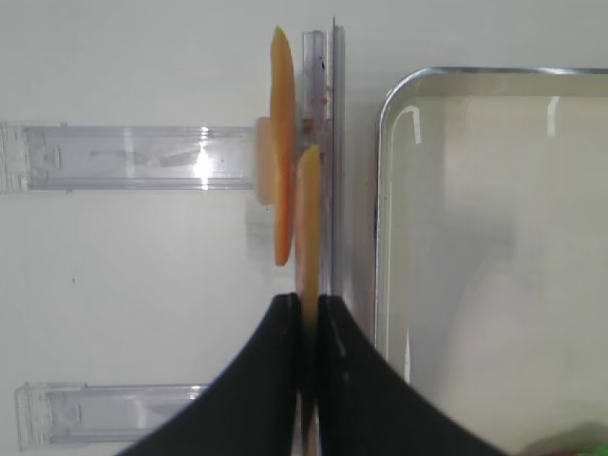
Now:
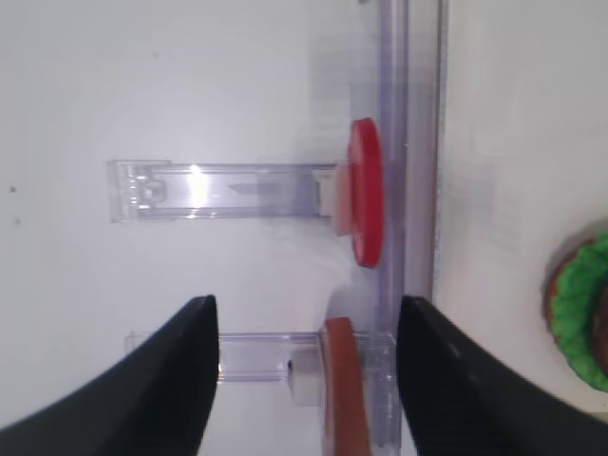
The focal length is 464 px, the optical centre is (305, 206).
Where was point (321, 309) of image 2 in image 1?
out of view
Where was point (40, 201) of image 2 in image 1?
out of view
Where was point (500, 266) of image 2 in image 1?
out of view
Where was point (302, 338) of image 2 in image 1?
out of view
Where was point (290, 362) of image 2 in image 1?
out of view
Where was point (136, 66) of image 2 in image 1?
[46, 291]
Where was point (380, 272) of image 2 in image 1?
out of view
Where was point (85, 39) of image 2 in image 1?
out of view
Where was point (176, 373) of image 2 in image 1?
on the gripper
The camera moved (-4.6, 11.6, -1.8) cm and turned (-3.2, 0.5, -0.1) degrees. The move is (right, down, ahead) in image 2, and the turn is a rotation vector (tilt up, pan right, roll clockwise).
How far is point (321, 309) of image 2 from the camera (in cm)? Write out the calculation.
Same point in image 1: out of view, so can't triangulate
Depth by eye ≈ 31.3 cm
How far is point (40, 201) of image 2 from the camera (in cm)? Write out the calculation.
Same point in image 1: out of view, so can't triangulate
Depth by eye ≈ 29.4 cm
